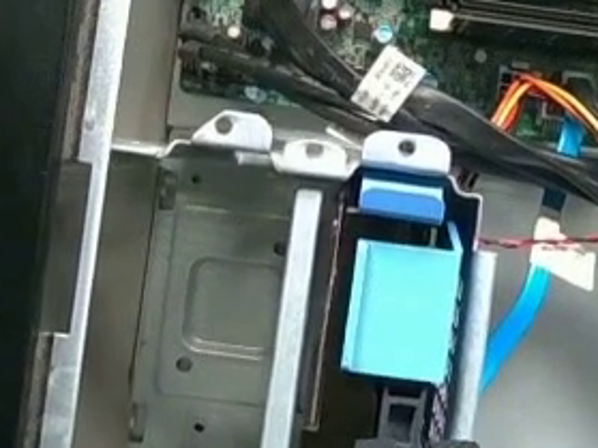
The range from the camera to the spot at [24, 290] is 0.155 m.
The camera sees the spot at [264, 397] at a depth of 0.328 m.
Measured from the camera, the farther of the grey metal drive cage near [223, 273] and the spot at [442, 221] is the grey metal drive cage near [223, 273].
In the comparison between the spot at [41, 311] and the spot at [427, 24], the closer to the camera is the spot at [41, 311].
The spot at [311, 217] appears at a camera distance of 0.171 m.
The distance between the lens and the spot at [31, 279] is 0.155 m.
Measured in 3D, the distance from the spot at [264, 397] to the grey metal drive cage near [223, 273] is 0.049 m.
